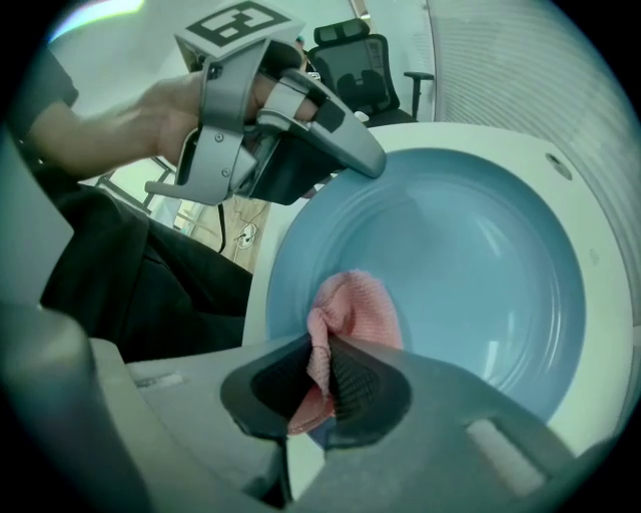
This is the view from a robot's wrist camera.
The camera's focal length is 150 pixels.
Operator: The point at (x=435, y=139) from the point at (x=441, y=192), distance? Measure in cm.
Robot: That's roughly 12.2 centimetres.
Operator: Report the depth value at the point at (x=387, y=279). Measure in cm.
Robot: The point at (x=387, y=279) sits about 11.8 centimetres away.
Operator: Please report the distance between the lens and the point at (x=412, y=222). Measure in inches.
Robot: Around 4.8 inches.
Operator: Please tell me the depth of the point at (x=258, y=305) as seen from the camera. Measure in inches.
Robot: 6.1 inches.
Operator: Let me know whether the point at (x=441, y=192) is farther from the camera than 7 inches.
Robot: No
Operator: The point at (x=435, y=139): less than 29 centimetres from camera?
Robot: Yes
